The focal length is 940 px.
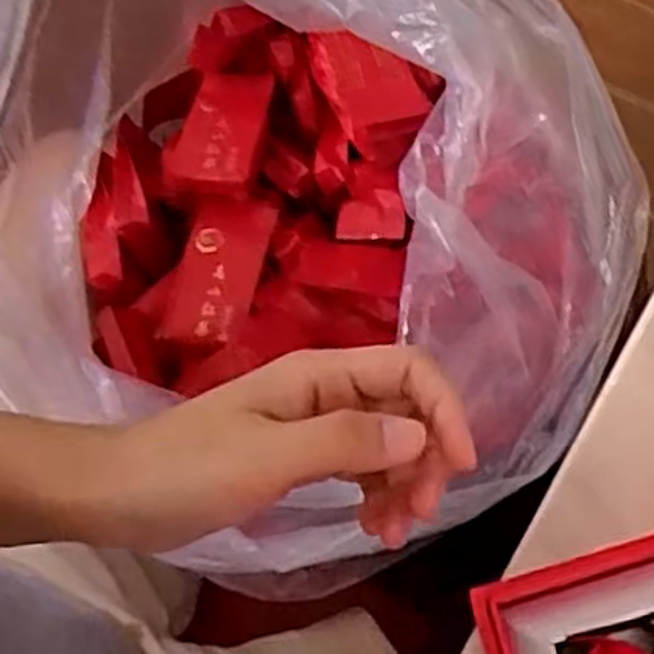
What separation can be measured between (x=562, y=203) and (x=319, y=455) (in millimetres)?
208

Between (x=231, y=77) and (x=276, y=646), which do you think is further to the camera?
(x=231, y=77)

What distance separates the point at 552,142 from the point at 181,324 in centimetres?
29.9

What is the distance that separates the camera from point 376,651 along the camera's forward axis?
0.580 metres

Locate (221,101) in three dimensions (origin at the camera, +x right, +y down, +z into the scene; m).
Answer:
(-0.076, -0.164, 0.684)

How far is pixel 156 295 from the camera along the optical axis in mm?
655

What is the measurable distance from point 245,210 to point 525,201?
0.240 meters

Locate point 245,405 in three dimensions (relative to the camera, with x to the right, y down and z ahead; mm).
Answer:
(-26, 25, 327)

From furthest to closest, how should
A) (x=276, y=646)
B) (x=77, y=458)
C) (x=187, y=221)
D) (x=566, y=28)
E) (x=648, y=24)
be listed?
(x=648, y=24) > (x=187, y=221) > (x=276, y=646) > (x=566, y=28) > (x=77, y=458)

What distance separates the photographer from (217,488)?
12.44 inches

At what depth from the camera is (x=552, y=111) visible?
43.1cm

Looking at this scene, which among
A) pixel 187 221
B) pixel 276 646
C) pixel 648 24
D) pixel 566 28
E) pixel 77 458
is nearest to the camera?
pixel 77 458

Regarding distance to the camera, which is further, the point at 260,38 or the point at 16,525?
the point at 260,38

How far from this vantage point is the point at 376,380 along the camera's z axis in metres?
0.338

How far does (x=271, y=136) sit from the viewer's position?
690 mm

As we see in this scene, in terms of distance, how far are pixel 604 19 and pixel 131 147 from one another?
75.4 centimetres

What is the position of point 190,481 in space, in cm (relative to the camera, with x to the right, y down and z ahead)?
(-4.2, 4.8, 31.7)

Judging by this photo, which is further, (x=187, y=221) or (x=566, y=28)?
(x=187, y=221)

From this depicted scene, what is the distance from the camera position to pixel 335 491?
0.459m

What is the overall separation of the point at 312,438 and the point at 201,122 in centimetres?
40.9

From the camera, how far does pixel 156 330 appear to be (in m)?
0.643

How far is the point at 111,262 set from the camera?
25.75 inches

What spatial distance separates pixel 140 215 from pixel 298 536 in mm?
283
